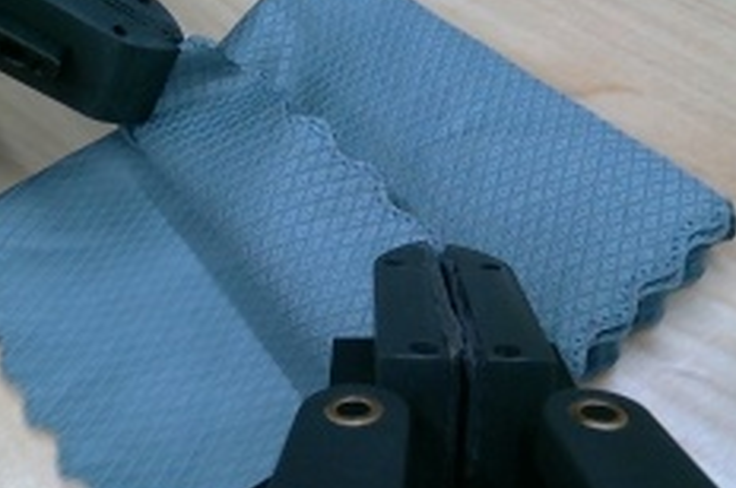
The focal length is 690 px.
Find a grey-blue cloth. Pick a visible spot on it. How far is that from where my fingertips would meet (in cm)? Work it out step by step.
Where the fingertips would meet: at (434, 321), depth ≈ 11.2 cm
Grey-blue cloth: at (160, 270), depth ≈ 14.7 cm
Forward = object depth - fingertip depth = 14.7 - 11.2 = 3.5 cm
Right of the fingertips ≈ -5.6 cm
Down from the fingertips ≈ -0.9 cm
Straight-line distance = √(forward² + right² + down²) = √(3.5² + (-5.6)² + (-0.9)²) = 6.7 cm
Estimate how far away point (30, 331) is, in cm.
14.4
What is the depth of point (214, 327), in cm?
13.1
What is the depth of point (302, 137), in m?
0.130
